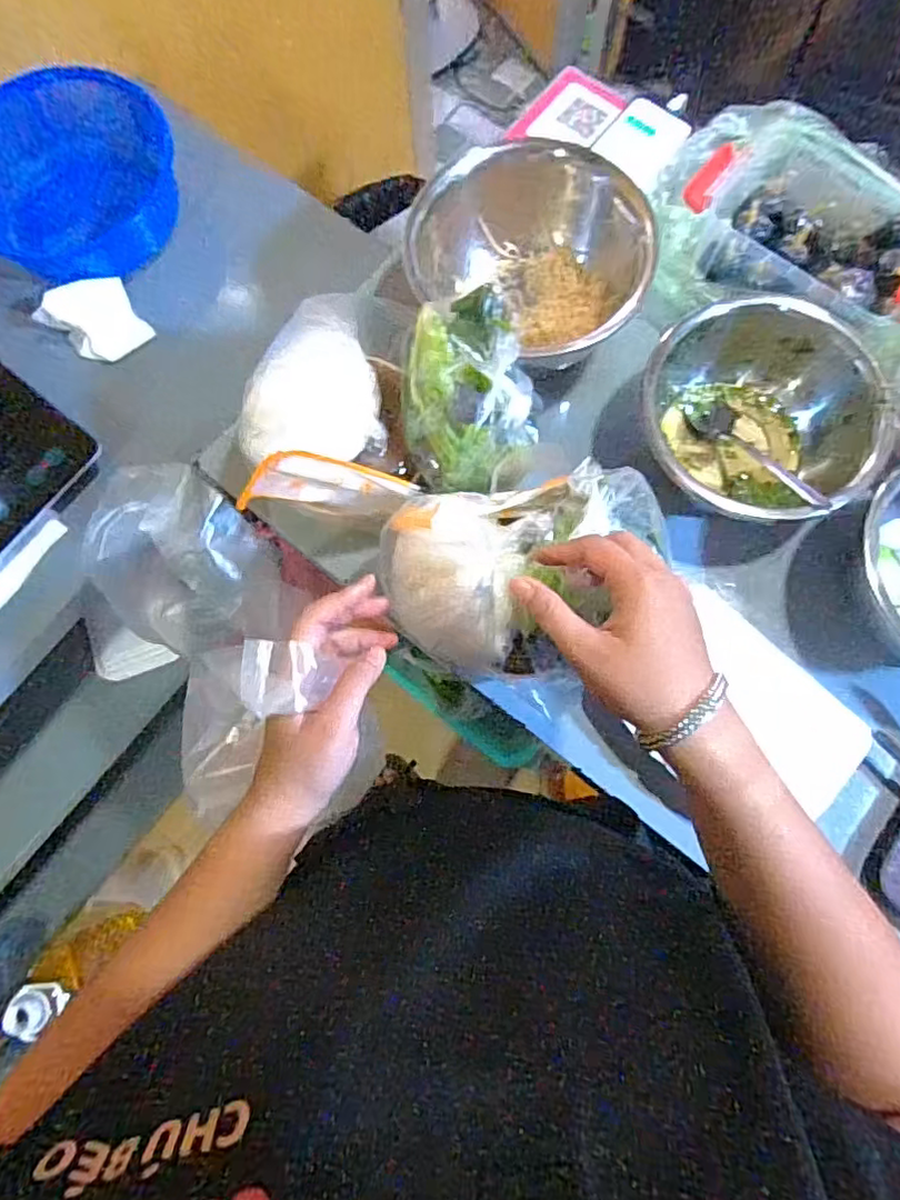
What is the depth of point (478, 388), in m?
0.435
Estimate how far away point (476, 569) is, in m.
0.396
